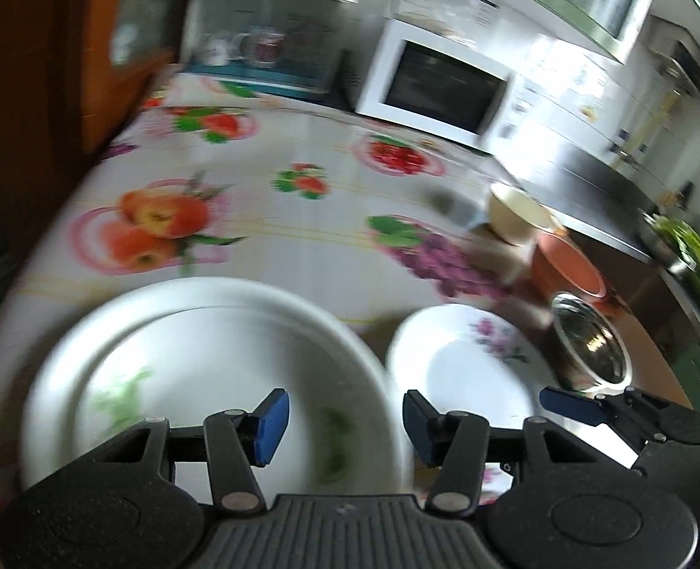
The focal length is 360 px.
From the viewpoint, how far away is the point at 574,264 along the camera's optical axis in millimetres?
441

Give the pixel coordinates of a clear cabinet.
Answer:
(268, 38)

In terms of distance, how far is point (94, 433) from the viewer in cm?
15.0

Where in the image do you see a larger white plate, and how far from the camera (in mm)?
(56, 376), 154 mm

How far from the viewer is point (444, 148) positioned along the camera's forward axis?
30.45 inches

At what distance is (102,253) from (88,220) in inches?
2.20

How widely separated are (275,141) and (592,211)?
3.129ft

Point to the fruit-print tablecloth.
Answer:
(297, 236)

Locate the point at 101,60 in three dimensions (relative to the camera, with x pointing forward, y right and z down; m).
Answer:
(0.352, -0.357, -0.336)

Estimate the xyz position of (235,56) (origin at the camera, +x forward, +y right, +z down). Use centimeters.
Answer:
(70.6, -26.9, -55.2)

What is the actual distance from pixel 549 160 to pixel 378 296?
4.165ft

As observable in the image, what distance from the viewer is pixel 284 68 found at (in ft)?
2.449

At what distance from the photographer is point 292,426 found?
216mm

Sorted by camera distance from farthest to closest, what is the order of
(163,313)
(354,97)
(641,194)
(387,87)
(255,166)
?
1. (641,194)
2. (354,97)
3. (387,87)
4. (255,166)
5. (163,313)

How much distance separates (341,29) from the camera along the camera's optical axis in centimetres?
68.7

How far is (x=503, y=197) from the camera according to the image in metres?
0.522

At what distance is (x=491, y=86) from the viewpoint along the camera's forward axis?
27.84 inches

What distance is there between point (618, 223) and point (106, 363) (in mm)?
1366

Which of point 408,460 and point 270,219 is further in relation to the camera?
point 270,219

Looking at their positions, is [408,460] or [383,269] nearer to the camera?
[408,460]
